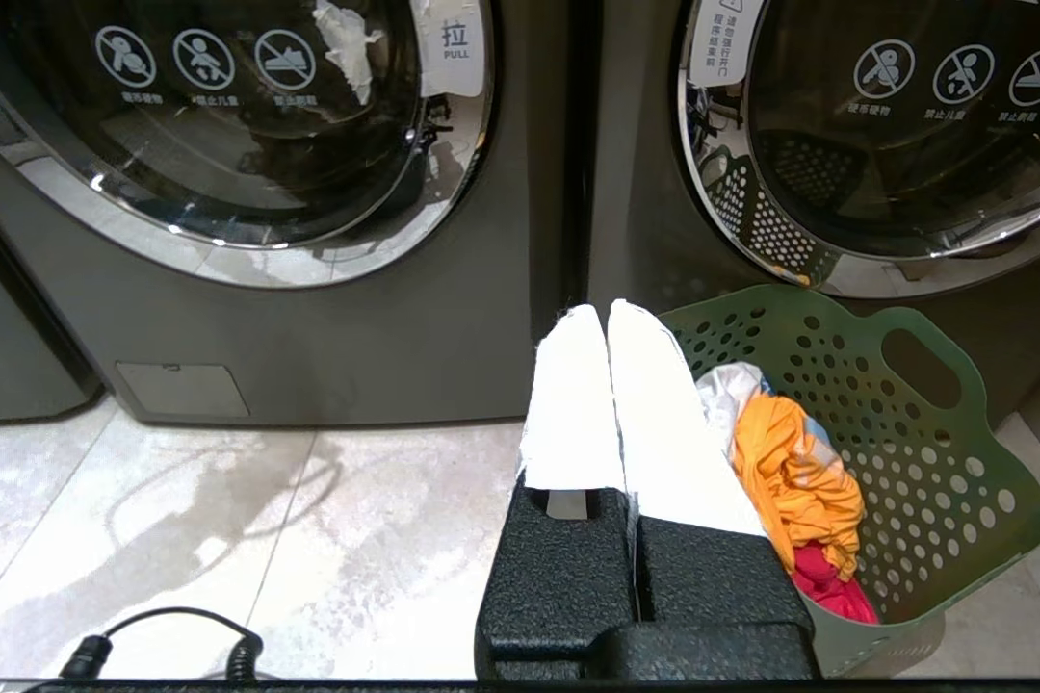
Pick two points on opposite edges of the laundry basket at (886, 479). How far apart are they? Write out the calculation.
True size ≈ 37.4 cm
Edges: (799, 288), (945, 608)
Size in the image = sqrt((945 - 799)^2 + (608 - 288)^2) = 352 px
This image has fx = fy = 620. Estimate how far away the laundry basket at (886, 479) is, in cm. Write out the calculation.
Distance = focal length * true size / size in the image = 620 * 37.4 / 352 = 65.9 cm
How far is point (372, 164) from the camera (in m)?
0.649
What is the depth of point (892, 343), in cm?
68.1
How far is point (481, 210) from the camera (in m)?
0.701
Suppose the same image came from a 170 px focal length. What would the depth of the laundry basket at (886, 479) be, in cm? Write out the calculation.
Distance = focal length * true size / size in the image = 170 * 37.4 / 352 = 18.1 cm
